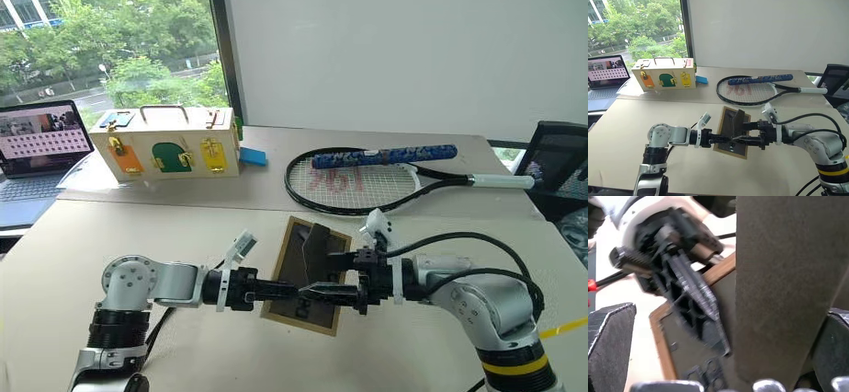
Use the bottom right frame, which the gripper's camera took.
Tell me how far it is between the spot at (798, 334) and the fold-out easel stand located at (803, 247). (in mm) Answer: 32
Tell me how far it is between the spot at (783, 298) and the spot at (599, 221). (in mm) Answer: 212
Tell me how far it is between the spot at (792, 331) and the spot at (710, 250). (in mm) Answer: 106
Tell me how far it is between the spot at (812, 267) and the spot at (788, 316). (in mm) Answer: 20
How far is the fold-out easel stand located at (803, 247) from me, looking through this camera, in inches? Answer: 3.3
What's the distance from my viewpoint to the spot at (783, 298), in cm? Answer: 9.4
